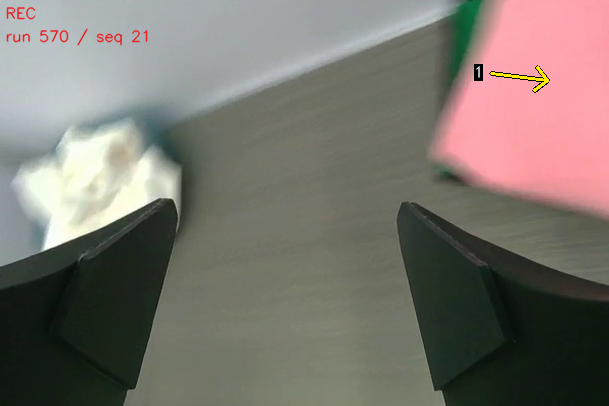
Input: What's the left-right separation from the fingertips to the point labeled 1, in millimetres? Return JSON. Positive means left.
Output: {"left_mm": -230}
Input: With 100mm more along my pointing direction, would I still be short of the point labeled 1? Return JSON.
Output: {"value": true}
